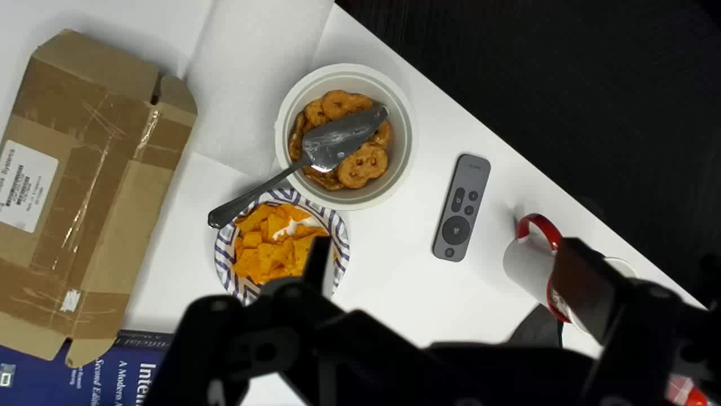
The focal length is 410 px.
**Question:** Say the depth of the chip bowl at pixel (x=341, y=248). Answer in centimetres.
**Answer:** approximately 51.6 centimetres

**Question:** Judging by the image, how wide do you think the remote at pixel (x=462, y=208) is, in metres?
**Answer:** approximately 0.050 metres

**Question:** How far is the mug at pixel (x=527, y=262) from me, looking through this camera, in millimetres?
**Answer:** approximately 536 millimetres

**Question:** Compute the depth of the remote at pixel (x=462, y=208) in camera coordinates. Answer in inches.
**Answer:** approximately 21.8 inches

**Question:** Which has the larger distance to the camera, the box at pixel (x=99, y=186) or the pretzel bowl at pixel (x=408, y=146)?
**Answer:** the pretzel bowl

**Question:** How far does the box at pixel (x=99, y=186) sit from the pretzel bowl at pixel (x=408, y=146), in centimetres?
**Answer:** approximately 32.6 centimetres

